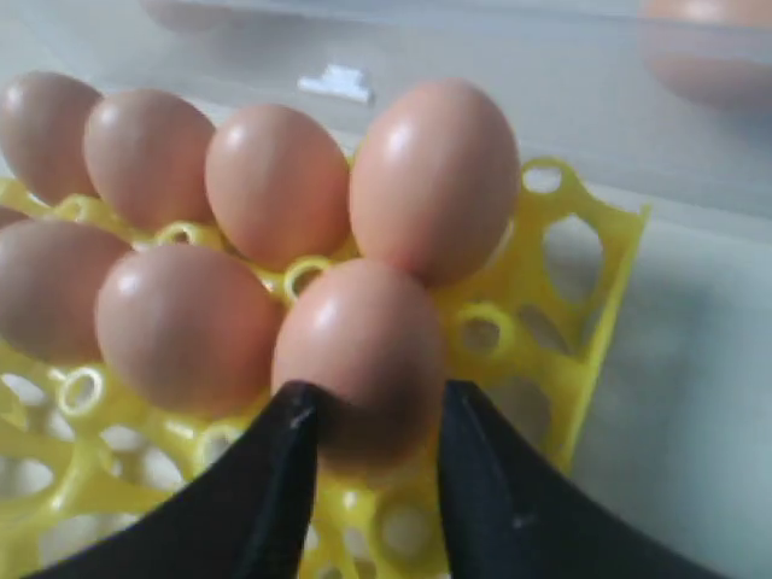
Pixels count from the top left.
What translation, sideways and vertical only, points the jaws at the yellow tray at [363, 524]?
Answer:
Move the gripper 0.004 m left and 0.029 m down.
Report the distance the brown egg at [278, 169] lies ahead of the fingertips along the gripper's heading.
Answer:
That'd be 0.054 m.
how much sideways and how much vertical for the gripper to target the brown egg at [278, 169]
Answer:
Adjust 0.027 m left and 0.041 m up.
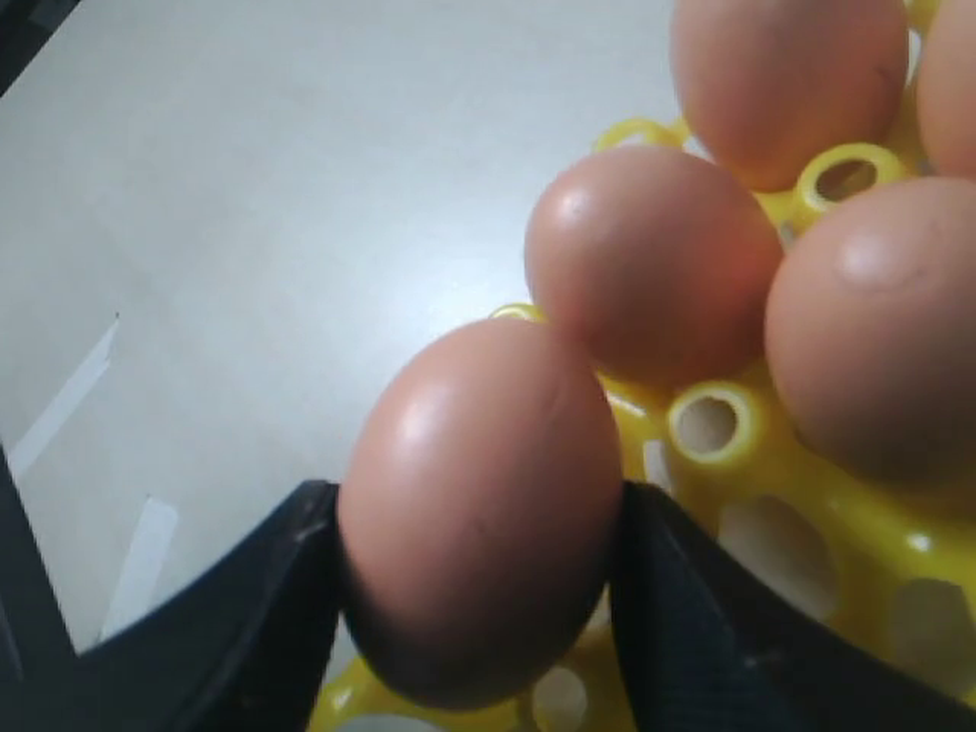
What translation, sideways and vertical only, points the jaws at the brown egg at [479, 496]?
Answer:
Move the gripper 0.000 m left and 0.020 m up.
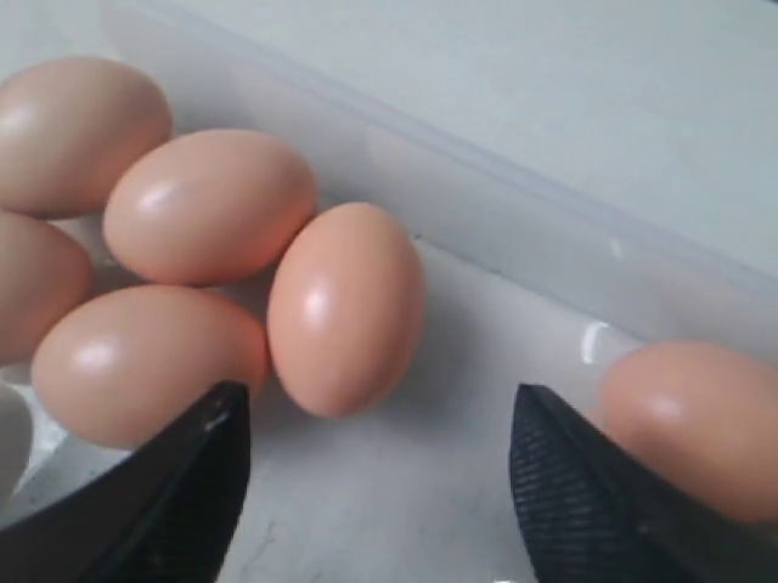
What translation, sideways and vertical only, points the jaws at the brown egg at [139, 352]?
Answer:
Move the gripper 0.058 m left and 0.002 m up.
